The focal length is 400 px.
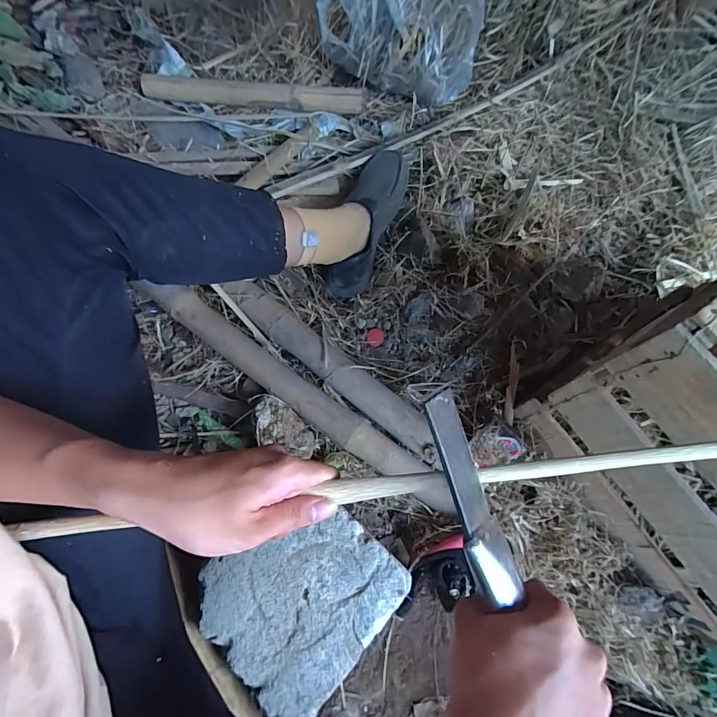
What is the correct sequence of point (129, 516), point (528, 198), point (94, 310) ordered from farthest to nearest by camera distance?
point (528, 198)
point (94, 310)
point (129, 516)

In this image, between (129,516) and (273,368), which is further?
(273,368)

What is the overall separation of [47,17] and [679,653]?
5.277 ft

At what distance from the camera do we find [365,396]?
57.1 centimetres

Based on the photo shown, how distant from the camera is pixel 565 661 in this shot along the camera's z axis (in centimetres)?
22.8

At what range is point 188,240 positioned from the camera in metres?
0.454

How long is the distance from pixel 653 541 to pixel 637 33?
961 millimetres

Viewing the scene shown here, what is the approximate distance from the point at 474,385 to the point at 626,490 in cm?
25.3

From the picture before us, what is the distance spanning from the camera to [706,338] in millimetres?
297

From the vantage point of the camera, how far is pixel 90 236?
1.162ft

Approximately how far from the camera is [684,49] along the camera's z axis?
789 millimetres

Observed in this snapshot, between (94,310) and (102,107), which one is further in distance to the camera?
(102,107)

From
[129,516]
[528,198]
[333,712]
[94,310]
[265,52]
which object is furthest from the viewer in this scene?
[265,52]

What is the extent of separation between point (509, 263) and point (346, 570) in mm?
565

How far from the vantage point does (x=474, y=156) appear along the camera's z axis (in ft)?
2.379

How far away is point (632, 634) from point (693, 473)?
10.02 inches

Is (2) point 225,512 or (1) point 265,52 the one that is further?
(1) point 265,52

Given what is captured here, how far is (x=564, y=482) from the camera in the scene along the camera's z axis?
1.734 ft

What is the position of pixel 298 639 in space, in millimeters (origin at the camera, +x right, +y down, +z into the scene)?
(-65, 301, 423)

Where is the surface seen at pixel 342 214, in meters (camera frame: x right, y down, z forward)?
(-0.025, -0.223, 0.613)

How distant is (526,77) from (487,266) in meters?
0.425

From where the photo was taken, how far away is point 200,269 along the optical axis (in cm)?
49.2

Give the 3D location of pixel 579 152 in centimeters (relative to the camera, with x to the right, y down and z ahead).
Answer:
(43.4, -40.5, 77.7)
